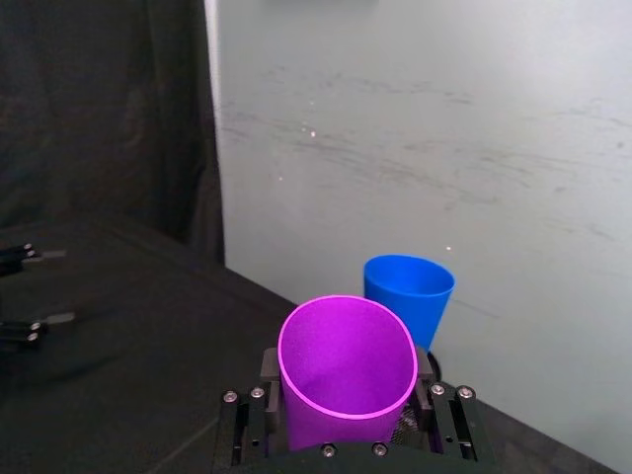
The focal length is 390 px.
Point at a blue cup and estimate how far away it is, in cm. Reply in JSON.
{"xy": [427, 286], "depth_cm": 29.8}
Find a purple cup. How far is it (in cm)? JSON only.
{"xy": [348, 357], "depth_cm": 17.5}
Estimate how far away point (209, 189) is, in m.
1.016
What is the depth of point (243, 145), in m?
0.939
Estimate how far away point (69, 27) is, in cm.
68.4
